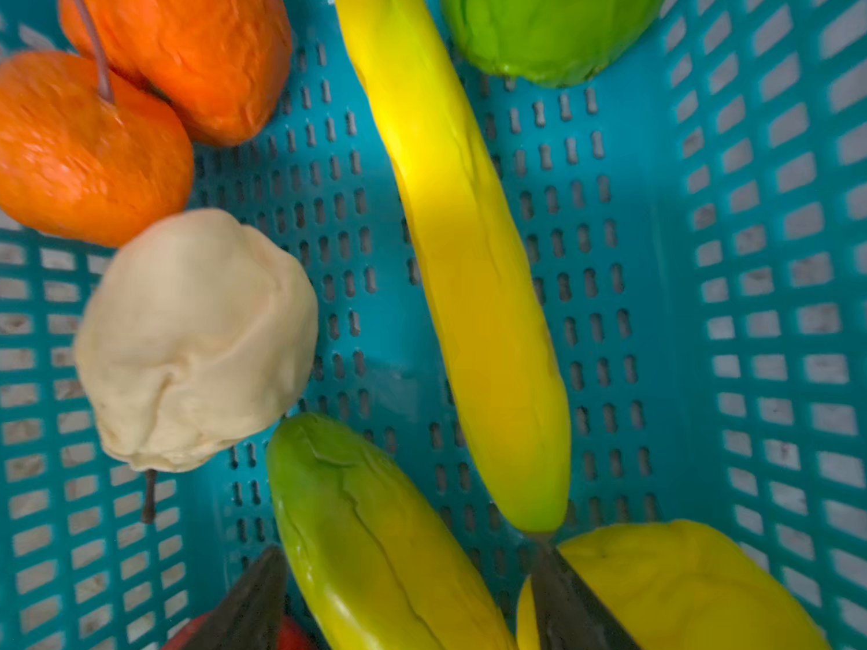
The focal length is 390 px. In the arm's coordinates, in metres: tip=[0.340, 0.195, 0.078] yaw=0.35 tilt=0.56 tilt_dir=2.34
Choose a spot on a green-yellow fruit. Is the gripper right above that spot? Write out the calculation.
Green-yellow fruit: at (378, 541)
Where the gripper would land: (418, 534)
Offset right in the picture ~ -0.010 m
Offset up in the picture ~ 0.001 m
Picture right, in the arm's axes = (cos(yaw), sin(yaw)) = (cos(0.35), sin(0.35)) = (0.939, 0.343)
Picture up, in the arm's axes = (-sin(yaw), cos(yaw)) = (-0.343, 0.939)
Move = offset right * picture right + offset up * picture up = -0.010 * (0.939, 0.343) + 0.001 * (-0.343, 0.939) = (-0.010, -0.002) m
New position = tip + move = (0.340, 0.195) + (-0.010, -0.002) = (0.330, 0.193) m
Distance to move = sqrt((-0.010)**2 + (-0.002)**2) = 0.010 m
Lined up (within 0.02 m)? 0.010 < 0.02, so yes
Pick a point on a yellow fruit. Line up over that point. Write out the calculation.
Yellow fruit: at (690, 600)
Where the gripper would land: (418, 534)
Offset right in the picture ~ 0.064 m
Offset up in the picture ~ -0.004 m
Picture right, in the arm's axes = (cos(yaw), sin(yaw)) = (cos(0.35), sin(0.35)) = (0.939, 0.343)
Picture up, in the arm's axes = (-sin(yaw), cos(yaw)) = (-0.343, 0.939)
Move = offset right * picture right + offset up * picture up = 0.064 * (0.939, 0.343) + (-0.004) * (-0.343, 0.939) = (0.061, 0.018) m
New position = tip + move = (0.340, 0.195) + (0.061, 0.018) = (0.401, 0.213) m
Distance to move = sqrt(0.061**2 + 0.018**2) = 0.064 m
Already lined up (within 0.02 m)? 0.064 >= 0.02, so no
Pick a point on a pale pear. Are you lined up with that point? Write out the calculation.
Pale pear: at (197, 342)
Where the gripper would land: (418, 534)
Offset right in the picture ~ -0.056 m
Offset up in the picture ~ 0.051 m
Picture right, in the arm's axes = (cos(yaw), sin(yaw)) = (cos(0.35), sin(0.35)) = (0.939, 0.343)
Picture up, in the arm's axes = (-sin(yaw), cos(yaw)) = (-0.343, 0.939)
Move = offset right * picture right + offset up * picture up = -0.056 * (0.939, 0.343) + 0.051 * (-0.343, 0.939) = (-0.070, 0.029) m
New position = tip + move = (0.340, 0.195) + (-0.070, 0.029) = (0.270, 0.224) m
Distance to move = sqrt((-0.070)**2 + 0.029**2) = 0.076 m
Lined up (within 0.02 m)? 0.076 >= 0.02, so no
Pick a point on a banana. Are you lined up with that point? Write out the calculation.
Banana: at (467, 270)
Where the gripper would land: (418, 534)
Offset right in the picture ~ 0.014 m
Offset up in the picture ~ 0.073 m
Picture right, in the arm's axes = (cos(yaw), sin(yaw)) = (cos(0.35), sin(0.35)) = (0.939, 0.343)
Picture up, in the arm's axes = (-sin(yaw), cos(yaw)) = (-0.343, 0.939)
Move = offset right * picture right + offset up * picture up = 0.014 * (0.939, 0.343) + 0.073 * (-0.343, 0.939) = (-0.012, 0.073) m
New position = tip + move = (0.340, 0.195) + (-0.012, 0.073) = (0.328, 0.268) m
Distance to move = sqrt((-0.012)**2 + 0.073**2) = 0.074 m
Lined up (within 0.02 m)? 0.074 >= 0.02, so no
